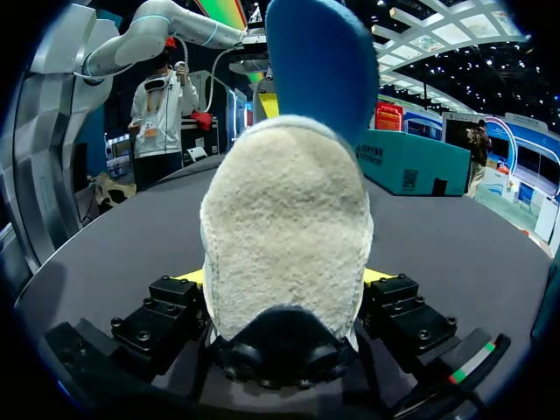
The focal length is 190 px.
* **the point at [129, 232] depth estimate:** 202 mm.
* **the point at [220, 72] distance to camera:** 3990 mm.
* **depth order the point at [229, 97] vs the point at [333, 150] - farther:** The point at [229, 97].
* **camera depth of the point at [233, 320]:** 56 mm.
* **the point at [221, 198] depth from viewpoint:** 61 mm.
* **the point at [352, 286] distance from lens:** 59 mm.
